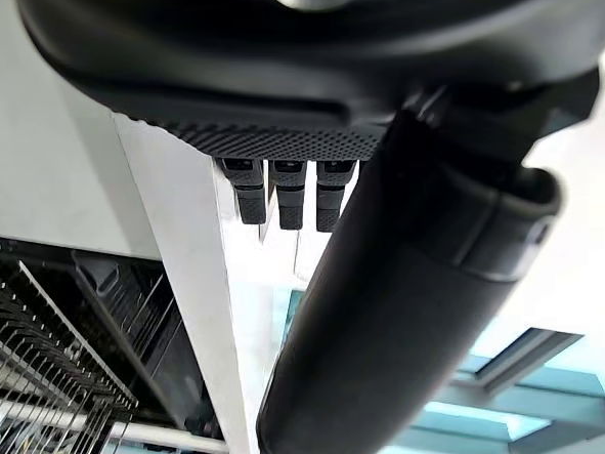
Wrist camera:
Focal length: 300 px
Q1. What depth would a depth sensor at the camera report for the point at <447, 132>?
A1. 44 millimeters

Q2. How far into the scene is the point at <251, 141>, counting from the camera?
A2. 80 millimeters

Q3. The point at <175, 192> — depth?
A3. 145 millimeters

Q4. How far from the point at <269, 135> is the point at <251, 141>?
A4. 7 millimeters

Q5. In this picture, how far from the camera is the point at <290, 440>?
A5. 69 millimeters

Q6. I'd like the distance from the camera to the point at <512, 138>.
A6. 43 millimeters

